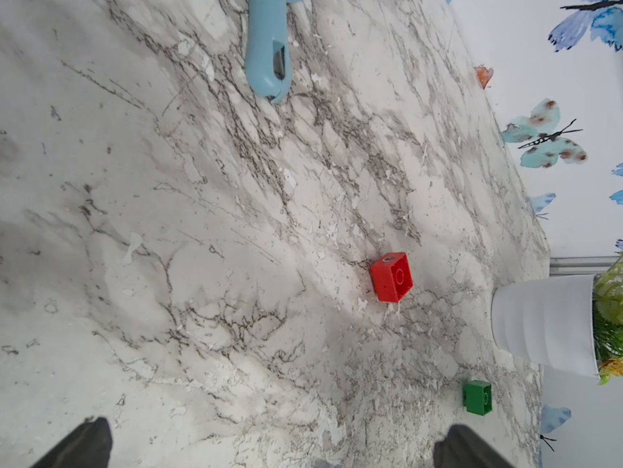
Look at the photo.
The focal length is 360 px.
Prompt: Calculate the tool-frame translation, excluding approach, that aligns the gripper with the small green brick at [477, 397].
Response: To line the gripper up with the small green brick at [477, 397] in its own frame, it should move 24.9 centimeters to the right and 27.2 centimeters down.

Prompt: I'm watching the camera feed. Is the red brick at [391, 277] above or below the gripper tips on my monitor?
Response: The red brick at [391, 277] appears above the gripper tips in the picture.

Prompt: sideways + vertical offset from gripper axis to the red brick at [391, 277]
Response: The in-plane displacement from the gripper axis to the red brick at [391, 277] amounts to 10.3 centimeters to the right and 8.2 centimeters down.

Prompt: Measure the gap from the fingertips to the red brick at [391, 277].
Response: The fingertips are 23.6 centimeters from the red brick at [391, 277].

